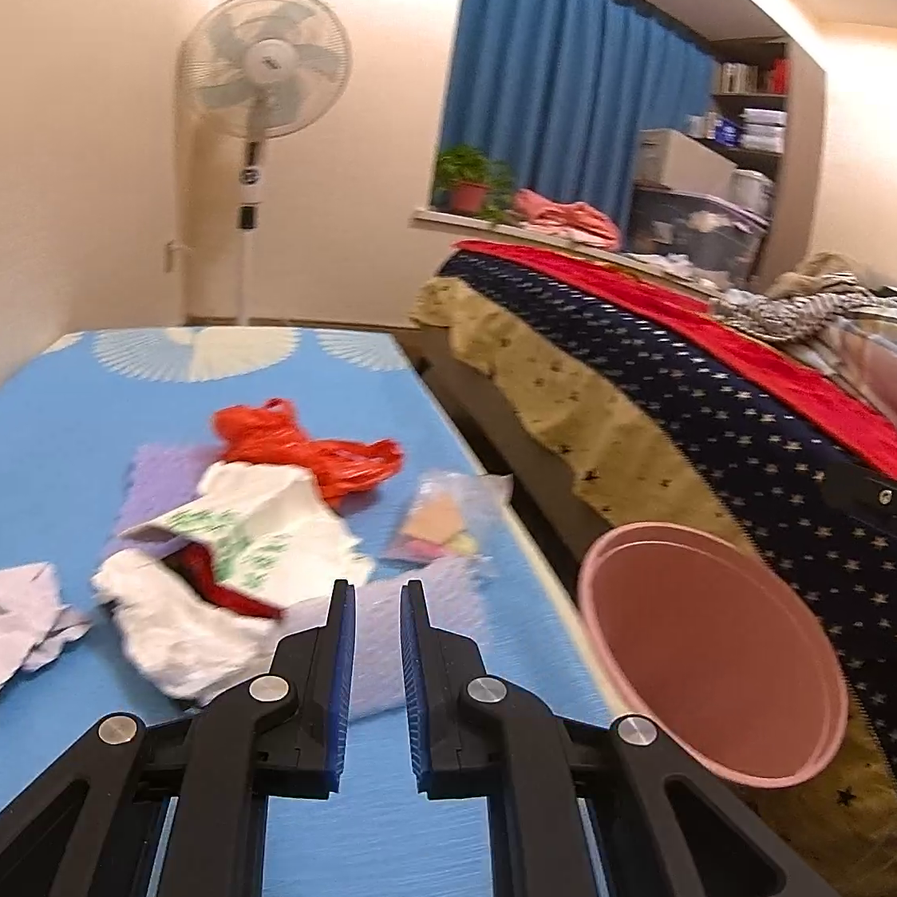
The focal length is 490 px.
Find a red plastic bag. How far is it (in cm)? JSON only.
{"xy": [257, 436], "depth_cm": 29.9}
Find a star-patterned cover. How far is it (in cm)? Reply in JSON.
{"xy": [744, 446], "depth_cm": 36.6}
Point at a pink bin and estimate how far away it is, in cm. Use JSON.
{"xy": [705, 641], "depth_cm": 36.5}
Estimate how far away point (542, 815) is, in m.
0.050
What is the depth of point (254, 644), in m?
0.192
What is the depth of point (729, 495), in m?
0.382
